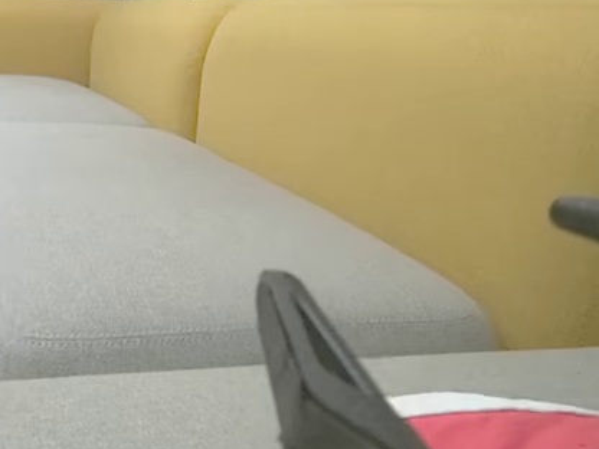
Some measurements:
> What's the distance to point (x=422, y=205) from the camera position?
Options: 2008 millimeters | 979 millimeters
979 millimeters
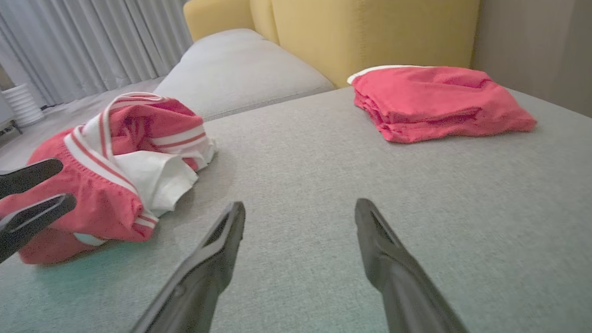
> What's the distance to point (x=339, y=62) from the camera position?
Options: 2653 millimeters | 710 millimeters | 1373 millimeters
710 millimeters
